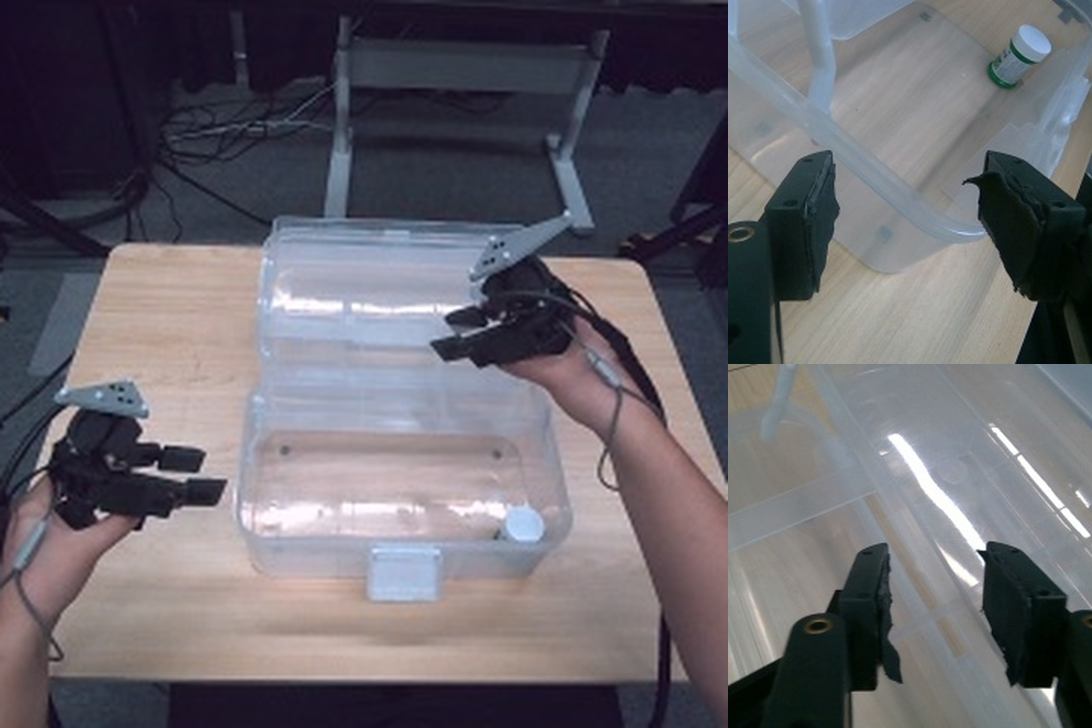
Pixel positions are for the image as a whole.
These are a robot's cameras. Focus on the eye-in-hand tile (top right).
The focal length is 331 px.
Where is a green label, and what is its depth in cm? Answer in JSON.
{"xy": [1019, 56], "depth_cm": 33.9}
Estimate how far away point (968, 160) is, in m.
0.306
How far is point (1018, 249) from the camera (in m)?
0.086
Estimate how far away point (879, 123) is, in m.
0.289
